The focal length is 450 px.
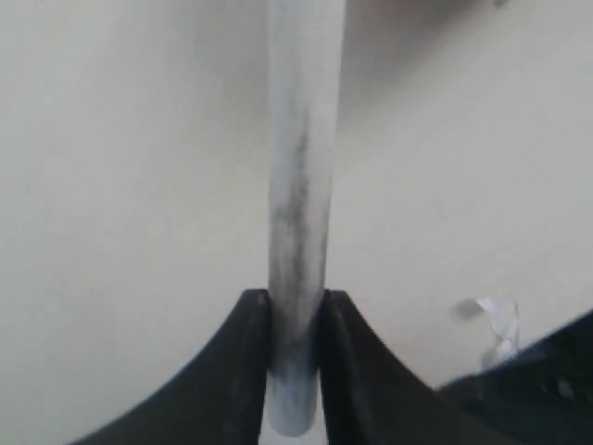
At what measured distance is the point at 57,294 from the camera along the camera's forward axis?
333mm

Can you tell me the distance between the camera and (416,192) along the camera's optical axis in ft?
0.884

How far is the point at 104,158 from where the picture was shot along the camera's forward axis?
0.307 meters

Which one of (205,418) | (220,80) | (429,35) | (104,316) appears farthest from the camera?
(104,316)

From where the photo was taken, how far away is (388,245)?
27.8cm

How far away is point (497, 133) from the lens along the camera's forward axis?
0.836 ft

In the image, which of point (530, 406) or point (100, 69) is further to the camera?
point (100, 69)

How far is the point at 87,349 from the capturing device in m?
0.335

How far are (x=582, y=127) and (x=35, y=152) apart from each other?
1.114 feet

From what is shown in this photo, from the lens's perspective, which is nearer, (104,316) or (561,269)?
(561,269)

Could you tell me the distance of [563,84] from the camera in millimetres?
244

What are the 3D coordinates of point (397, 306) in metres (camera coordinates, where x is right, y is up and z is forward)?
(0.064, -0.064, 0.283)

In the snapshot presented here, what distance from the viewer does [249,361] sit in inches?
3.23

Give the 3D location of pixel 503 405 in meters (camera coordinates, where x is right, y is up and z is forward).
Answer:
(0.118, -0.115, 0.260)

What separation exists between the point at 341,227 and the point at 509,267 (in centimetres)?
9.9

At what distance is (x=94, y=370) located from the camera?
336 mm

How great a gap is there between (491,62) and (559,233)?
0.334ft

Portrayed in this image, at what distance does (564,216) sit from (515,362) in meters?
0.094

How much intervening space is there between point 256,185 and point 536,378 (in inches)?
8.35

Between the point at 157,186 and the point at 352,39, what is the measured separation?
0.508 feet

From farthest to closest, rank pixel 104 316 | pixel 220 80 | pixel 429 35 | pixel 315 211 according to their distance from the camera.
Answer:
pixel 104 316 > pixel 220 80 > pixel 429 35 > pixel 315 211

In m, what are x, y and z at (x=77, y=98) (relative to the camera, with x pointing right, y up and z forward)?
(-0.143, 0.068, 0.303)

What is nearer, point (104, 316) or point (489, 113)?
point (489, 113)
